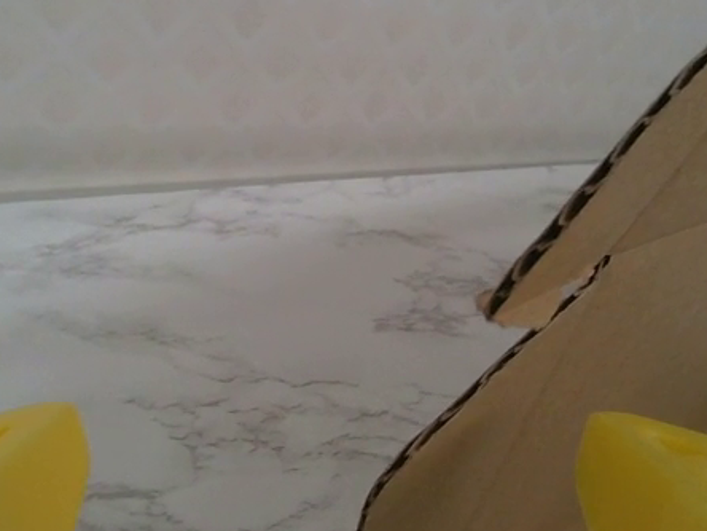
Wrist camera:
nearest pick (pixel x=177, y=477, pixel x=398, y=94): pixel x=177, y=477
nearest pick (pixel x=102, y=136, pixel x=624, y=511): pixel x=624, y=511
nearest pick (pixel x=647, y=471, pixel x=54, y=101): pixel x=647, y=471
